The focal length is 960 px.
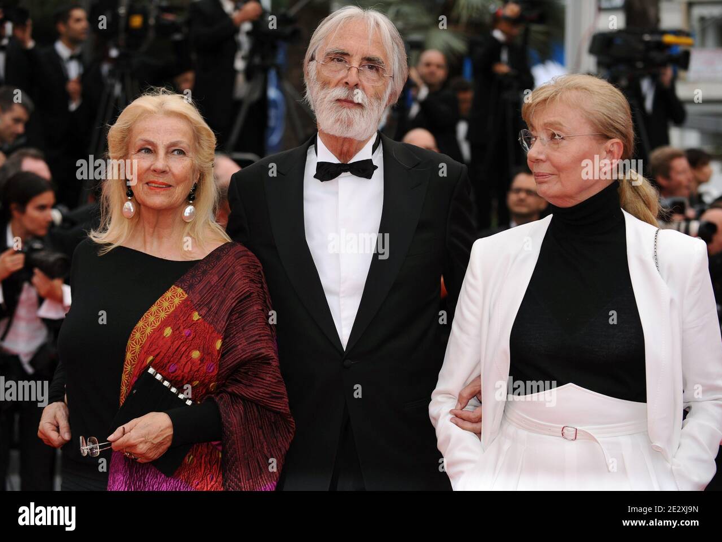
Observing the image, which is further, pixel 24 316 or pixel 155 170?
pixel 24 316

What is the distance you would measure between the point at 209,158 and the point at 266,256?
344 mm

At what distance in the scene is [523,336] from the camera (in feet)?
8.21

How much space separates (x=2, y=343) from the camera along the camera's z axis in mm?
4457

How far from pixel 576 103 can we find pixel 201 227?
1.14 metres

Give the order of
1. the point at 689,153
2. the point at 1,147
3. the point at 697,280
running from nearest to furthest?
the point at 697,280, the point at 1,147, the point at 689,153

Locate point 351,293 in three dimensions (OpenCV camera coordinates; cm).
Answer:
(-3, 7, 286)

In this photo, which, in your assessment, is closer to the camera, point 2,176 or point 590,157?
point 590,157

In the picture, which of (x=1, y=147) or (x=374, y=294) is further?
(x=1, y=147)

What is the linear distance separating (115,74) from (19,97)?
809mm

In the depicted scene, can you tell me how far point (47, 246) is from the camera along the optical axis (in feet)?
15.3

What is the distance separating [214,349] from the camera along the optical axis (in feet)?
8.86

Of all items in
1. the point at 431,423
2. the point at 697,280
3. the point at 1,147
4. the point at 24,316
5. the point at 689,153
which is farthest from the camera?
the point at 689,153

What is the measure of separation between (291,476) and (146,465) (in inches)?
17.0

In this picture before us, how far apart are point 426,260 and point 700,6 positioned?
14.4 meters

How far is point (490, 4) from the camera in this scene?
12309 mm

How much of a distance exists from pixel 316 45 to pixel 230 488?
139cm

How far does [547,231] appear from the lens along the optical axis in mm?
2660

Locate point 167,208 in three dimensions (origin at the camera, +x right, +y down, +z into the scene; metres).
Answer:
(-0.57, -0.19, 2.84)

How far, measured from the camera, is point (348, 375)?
9.18ft

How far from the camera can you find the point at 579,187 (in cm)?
253

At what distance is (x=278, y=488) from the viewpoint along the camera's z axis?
284 centimetres

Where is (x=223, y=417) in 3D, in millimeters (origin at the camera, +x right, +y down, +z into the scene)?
(-380, 403, 2655)
